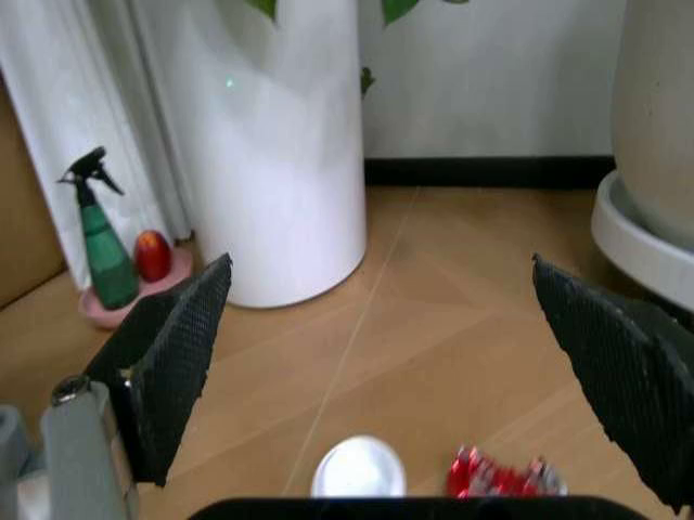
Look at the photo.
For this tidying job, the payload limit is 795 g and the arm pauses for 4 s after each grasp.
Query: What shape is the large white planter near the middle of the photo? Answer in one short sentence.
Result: It is shaped like a tall cylinder.
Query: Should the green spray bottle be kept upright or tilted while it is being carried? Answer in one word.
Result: Upright
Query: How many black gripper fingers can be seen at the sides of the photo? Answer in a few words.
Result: Two fingers
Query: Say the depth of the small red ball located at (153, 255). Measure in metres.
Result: 0.724
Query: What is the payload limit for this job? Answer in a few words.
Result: 795 g
